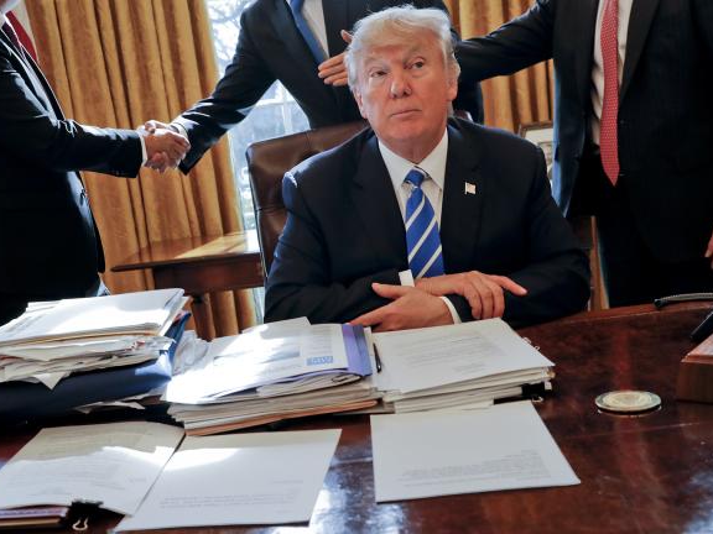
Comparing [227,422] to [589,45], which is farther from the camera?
[589,45]

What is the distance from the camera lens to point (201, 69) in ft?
11.6

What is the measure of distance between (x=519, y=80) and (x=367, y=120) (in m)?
1.76

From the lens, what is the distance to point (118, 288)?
3660 millimetres

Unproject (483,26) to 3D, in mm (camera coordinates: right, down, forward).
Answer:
(552, -1050, 3577)

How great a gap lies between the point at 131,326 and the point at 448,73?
105cm

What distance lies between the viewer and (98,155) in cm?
240

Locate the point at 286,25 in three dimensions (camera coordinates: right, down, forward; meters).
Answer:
(-0.21, -0.73, 2.45)

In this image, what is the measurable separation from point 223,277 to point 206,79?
3.41ft

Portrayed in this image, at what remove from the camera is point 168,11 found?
3466mm

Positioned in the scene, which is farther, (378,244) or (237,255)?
(237,255)

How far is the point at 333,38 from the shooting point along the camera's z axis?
243cm

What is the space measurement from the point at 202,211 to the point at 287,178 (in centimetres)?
180

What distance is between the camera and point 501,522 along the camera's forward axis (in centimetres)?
83

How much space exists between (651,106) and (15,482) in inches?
69.8

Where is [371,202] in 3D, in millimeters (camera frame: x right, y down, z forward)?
(34, -146, 1833)

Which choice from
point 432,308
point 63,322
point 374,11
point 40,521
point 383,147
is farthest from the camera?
point 374,11

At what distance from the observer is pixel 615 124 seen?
216 cm

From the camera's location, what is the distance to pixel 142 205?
11.8 feet

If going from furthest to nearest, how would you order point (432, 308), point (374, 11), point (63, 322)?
point (374, 11)
point (432, 308)
point (63, 322)

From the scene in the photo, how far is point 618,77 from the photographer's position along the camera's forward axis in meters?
2.15

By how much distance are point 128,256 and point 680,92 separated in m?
2.31

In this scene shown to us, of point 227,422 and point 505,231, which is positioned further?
point 505,231
